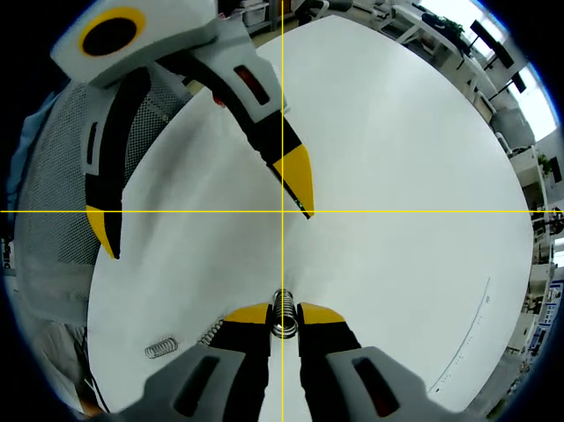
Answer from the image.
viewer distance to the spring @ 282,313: 0.104 m
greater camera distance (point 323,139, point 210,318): Point 323,139
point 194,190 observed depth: 0.171 m
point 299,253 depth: 0.166 m
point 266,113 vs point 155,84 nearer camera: Point 266,113
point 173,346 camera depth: 0.137 m
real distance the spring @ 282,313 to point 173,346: 0.146 m
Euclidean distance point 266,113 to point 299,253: 0.120 m
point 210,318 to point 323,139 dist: 0.217 m
